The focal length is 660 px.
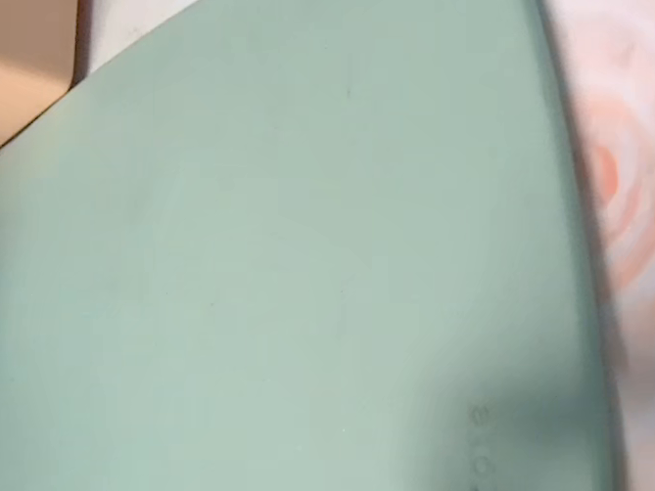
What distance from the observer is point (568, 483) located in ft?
0.33

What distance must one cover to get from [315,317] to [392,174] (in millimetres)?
34

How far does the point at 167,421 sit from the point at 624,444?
126mm

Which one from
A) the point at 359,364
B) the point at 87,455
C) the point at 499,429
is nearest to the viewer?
the point at 499,429

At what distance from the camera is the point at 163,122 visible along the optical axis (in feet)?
0.70

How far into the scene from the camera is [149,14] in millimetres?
245

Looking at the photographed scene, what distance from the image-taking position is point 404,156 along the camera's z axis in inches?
5.10

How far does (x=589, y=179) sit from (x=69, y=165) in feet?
0.72

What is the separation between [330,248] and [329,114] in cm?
2.9

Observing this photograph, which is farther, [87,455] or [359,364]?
[87,455]

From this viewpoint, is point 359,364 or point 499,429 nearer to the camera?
point 499,429

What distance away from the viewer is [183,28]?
213 mm

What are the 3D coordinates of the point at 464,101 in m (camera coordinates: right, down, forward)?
(0.027, -0.025, 0.120)

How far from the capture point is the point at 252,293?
0.16m

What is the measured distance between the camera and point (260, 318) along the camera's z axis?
15.9 centimetres

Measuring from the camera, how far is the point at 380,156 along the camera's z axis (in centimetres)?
13.5

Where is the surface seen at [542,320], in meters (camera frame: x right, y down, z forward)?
(0.036, 0.011, 0.104)

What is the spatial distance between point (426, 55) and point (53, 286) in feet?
0.62

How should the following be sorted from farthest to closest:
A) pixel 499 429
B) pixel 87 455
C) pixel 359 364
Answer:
pixel 87 455 > pixel 359 364 > pixel 499 429

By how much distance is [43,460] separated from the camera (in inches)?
9.84

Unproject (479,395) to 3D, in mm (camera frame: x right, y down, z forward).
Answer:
(27, 24, 112)
